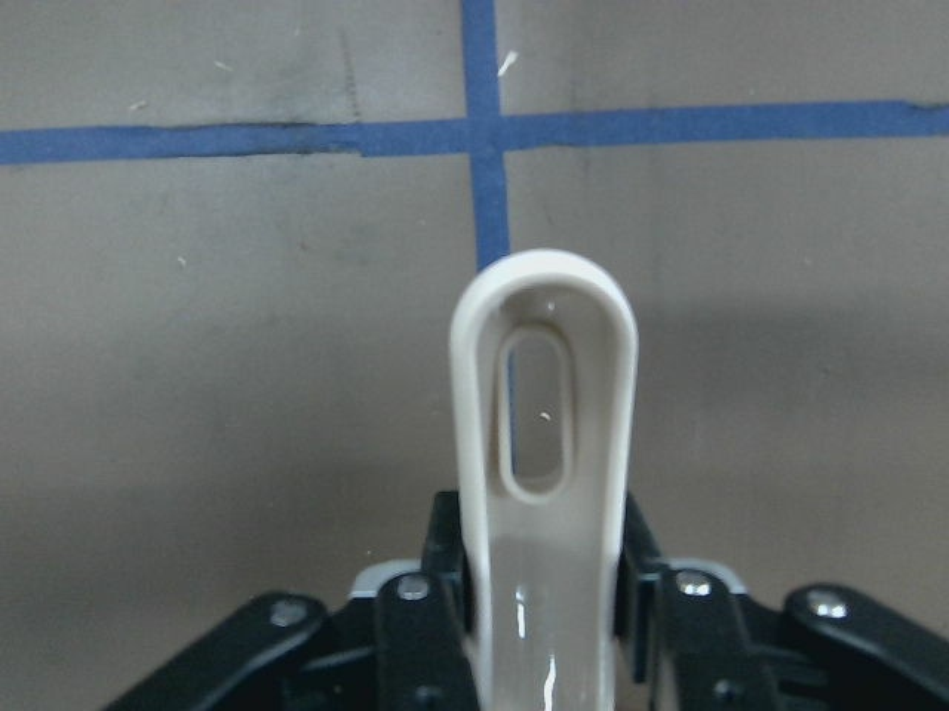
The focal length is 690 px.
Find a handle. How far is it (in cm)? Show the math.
Location: (541, 544)
Edge pixels: (460, 480), (625, 480)
Span in the image = 625 - 460 = 165 px
True span ~ 3.4 cm
Distance from the camera = focal length * true span / span in the image = 690 * 3.4 / 165 = 14.2 cm
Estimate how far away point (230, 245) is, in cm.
21.4
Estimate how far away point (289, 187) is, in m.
0.210
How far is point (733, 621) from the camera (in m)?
0.095
